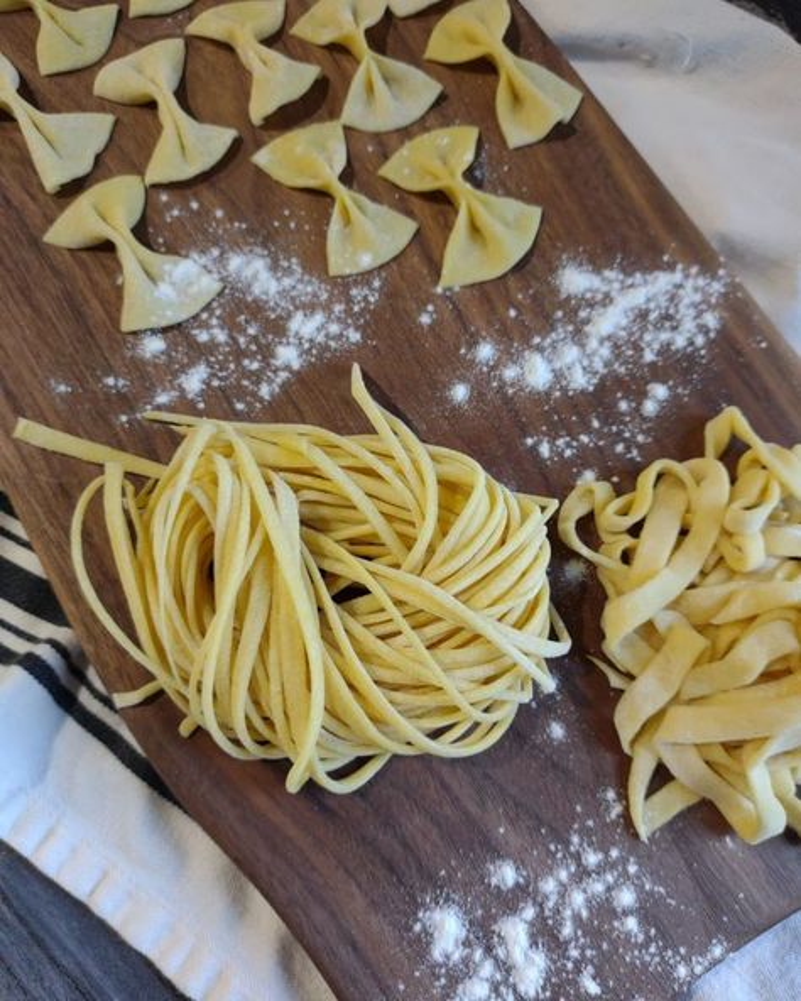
Prompt: The fresh egg noodle at <326, 592> and the farfalle pasta piece at <139, 262>: distance?
A) 118 millimetres B) 15 millimetres C) 30 millimetres D) 59 millimetres
Response: A)

Prompt: What is the distance between the camera and the farfalle pasta piece at <139, 262>?
A) 488 millimetres B) 319 millimetres
Response: A)

Prompt: Point <396, 117> from point <166, 58>, distance?
A) 72 millimetres B) 47 millimetres C) 112 millimetres
Response: A)

